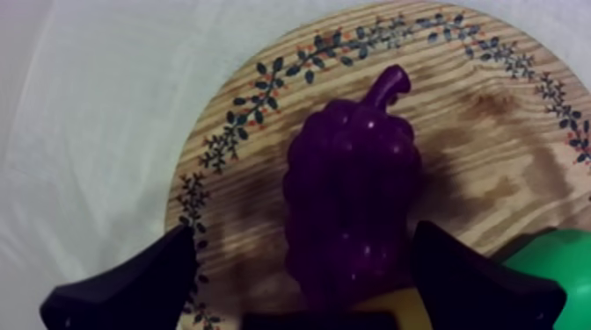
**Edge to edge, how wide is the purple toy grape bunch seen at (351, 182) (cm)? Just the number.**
6.6

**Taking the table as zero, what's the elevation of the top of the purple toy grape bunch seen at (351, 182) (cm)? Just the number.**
5.6

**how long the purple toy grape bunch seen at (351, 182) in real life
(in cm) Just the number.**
9.7

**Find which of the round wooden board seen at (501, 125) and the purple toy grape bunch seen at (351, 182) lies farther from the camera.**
round wooden board

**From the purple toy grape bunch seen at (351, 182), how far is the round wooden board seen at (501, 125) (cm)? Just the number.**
10.9

